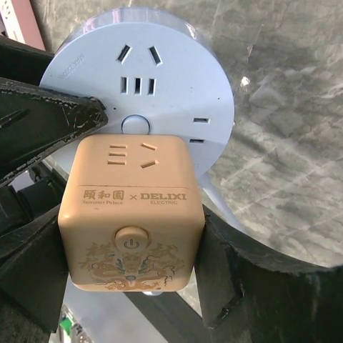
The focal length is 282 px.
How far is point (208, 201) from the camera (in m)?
0.278
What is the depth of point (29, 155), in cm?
14.0
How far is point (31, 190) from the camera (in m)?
0.502
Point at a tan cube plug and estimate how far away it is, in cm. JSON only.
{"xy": [131, 214], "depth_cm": 10.2}
